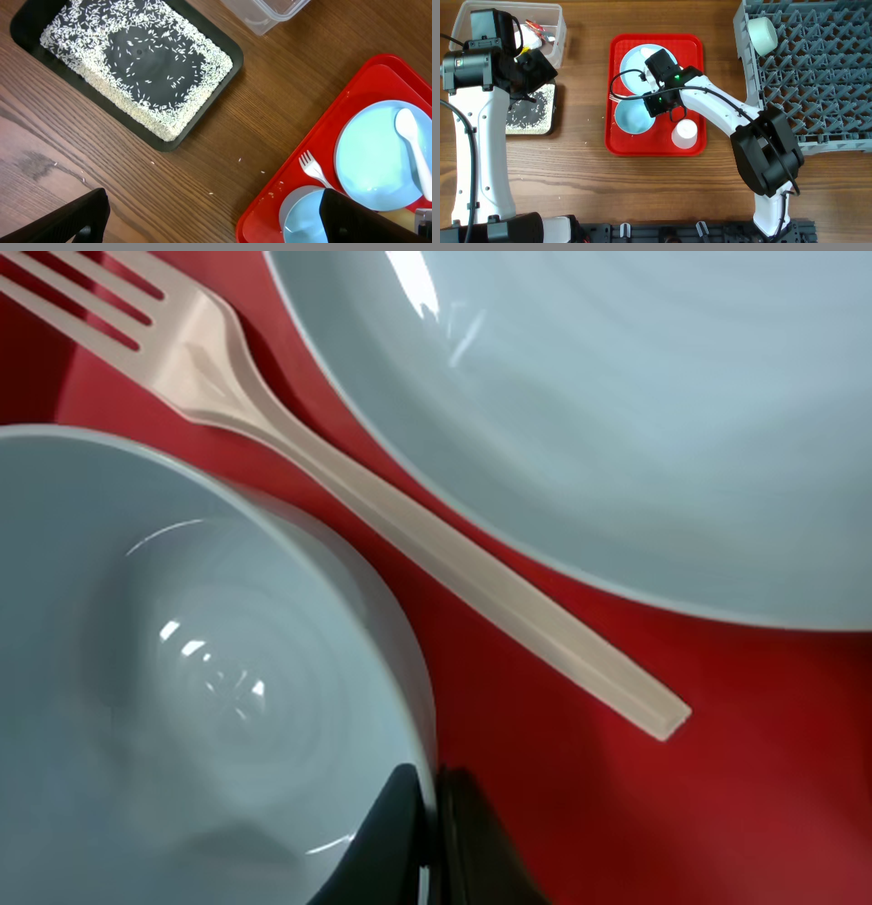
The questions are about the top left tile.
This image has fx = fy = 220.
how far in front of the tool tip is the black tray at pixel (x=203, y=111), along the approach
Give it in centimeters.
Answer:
23.6 centimeters
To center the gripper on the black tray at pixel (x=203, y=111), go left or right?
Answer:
left
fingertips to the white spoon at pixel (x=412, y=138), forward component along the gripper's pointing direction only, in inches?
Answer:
9.6 inches
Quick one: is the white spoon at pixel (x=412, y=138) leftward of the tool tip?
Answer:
no
